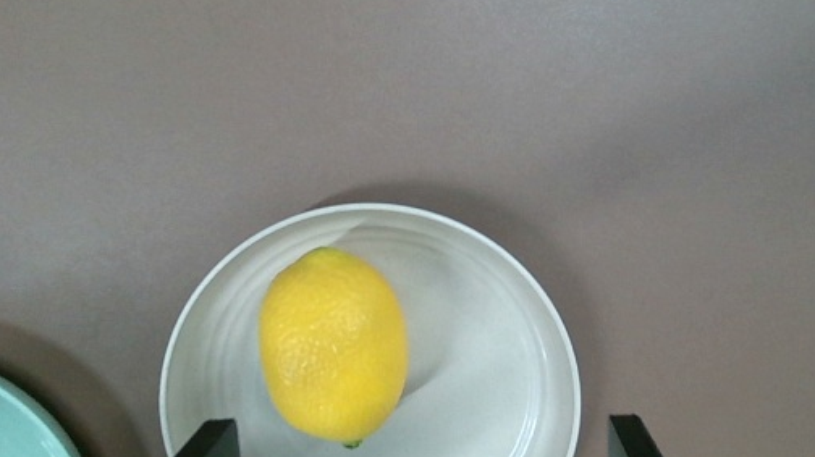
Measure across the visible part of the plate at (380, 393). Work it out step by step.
True span ≈ 19.8 cm
Endpoints: (160, 393), (579, 393)
Apparent span = 579 - 160 = 419 px
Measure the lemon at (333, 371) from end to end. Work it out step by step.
True span ≈ 8.1 cm
Endpoints: (333, 247), (333, 440)
Apparent span = 440 - 247 = 193 px
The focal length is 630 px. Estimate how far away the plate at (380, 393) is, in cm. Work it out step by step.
Depth = focal length × true span / apparent span = 630 × 19.8 / 419 = 29.8 cm
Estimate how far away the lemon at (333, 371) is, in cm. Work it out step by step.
Depth = focal length × true span / apparent span = 630 × 8.1 / 193 = 26.4 cm
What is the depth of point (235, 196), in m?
0.308
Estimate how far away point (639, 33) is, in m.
0.302
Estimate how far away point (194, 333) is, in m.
0.296
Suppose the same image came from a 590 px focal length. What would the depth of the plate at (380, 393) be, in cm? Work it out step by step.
Depth = focal length × true span / apparent span = 590 × 19.8 / 419 = 27.9 cm
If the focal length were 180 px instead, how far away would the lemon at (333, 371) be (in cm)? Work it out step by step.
Depth = focal length × true span / apparent span = 180 × 8.1 / 193 = 7.6 cm
